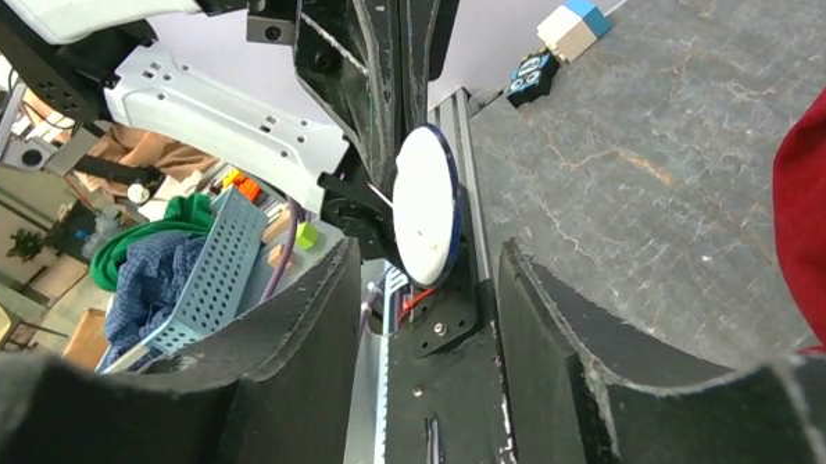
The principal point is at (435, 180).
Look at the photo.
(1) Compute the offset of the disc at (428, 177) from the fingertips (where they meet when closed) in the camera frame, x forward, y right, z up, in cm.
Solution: (0.7, 0.0, 1.7)
